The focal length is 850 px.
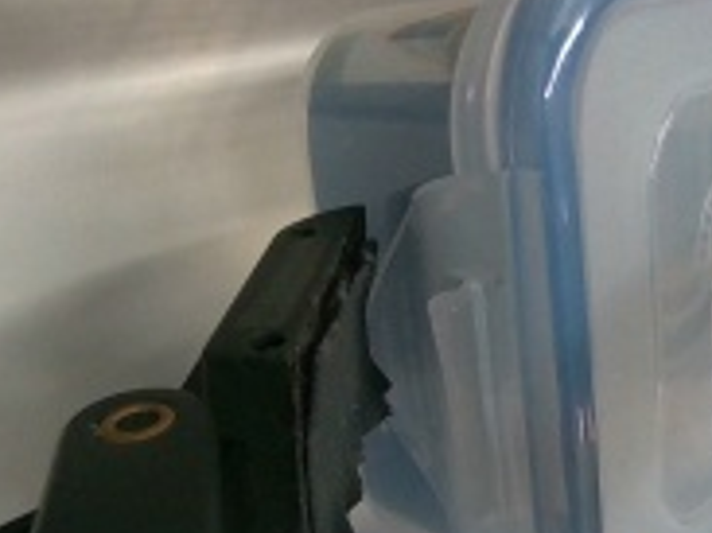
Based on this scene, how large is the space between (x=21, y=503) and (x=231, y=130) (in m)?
0.07

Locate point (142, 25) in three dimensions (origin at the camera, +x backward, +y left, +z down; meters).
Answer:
(-0.155, 0.037, -0.043)

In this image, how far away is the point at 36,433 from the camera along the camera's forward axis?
0.391ft

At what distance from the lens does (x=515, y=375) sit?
86 mm

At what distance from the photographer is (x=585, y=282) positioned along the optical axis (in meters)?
0.08

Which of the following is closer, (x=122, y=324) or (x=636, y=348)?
(x=636, y=348)

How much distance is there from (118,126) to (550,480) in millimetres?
93

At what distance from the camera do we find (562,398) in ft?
0.28

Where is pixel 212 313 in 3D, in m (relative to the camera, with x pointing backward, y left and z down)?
(-0.137, 0.022, 0.007)

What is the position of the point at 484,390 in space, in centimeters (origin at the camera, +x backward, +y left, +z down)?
(-8.8, -1.4, 1.3)

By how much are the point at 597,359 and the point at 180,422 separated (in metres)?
0.04

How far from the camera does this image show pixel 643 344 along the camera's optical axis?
92mm

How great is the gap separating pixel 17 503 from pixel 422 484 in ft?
0.17

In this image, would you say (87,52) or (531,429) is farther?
(87,52)

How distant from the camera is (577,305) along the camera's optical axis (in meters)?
0.08

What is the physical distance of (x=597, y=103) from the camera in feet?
0.27

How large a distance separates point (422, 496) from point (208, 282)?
50 mm

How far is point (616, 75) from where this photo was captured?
0.275 ft

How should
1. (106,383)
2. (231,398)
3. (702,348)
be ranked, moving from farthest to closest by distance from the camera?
(106,383) → (702,348) → (231,398)

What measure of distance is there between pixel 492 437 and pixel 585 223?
25 millimetres

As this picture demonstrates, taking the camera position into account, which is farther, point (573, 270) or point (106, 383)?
point (106, 383)

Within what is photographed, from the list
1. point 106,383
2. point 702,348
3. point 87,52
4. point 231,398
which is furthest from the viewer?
point 87,52

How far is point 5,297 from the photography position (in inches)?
4.92
